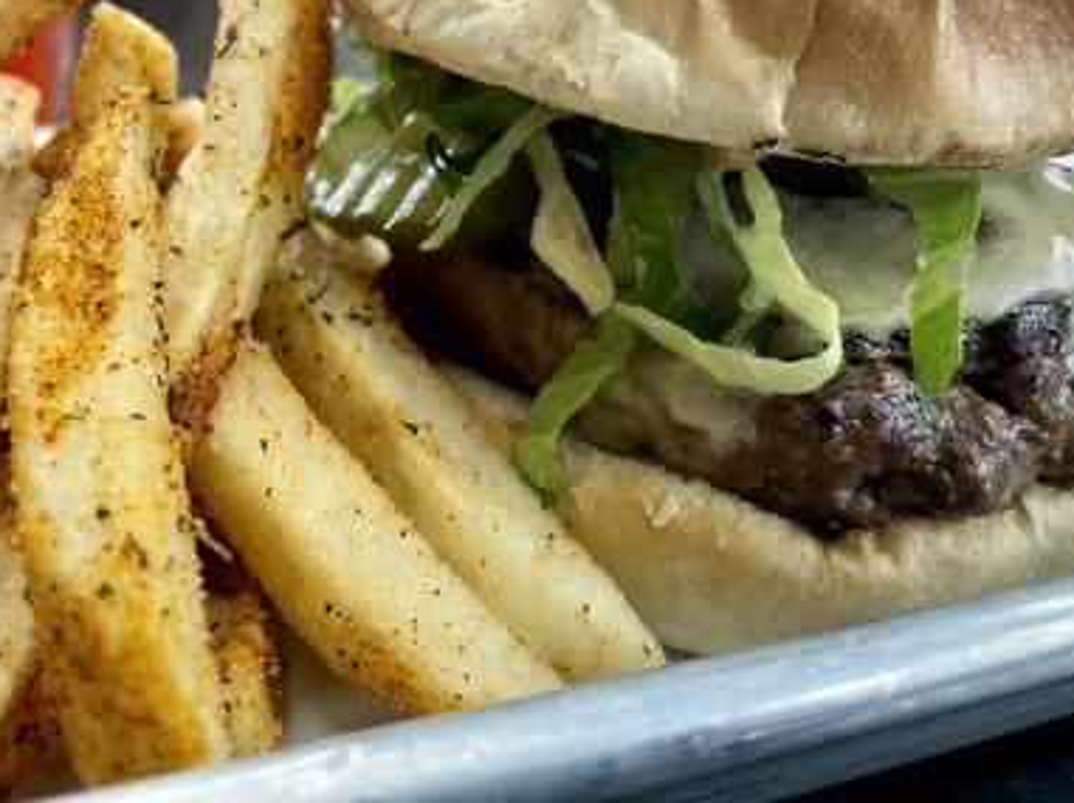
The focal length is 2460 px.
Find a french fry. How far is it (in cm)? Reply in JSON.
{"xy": [111, 469], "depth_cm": 26.7}
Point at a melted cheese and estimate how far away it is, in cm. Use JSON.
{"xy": [880, 266], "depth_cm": 32.3}
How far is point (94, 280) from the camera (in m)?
0.287
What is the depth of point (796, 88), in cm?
30.1
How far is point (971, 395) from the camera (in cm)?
32.1
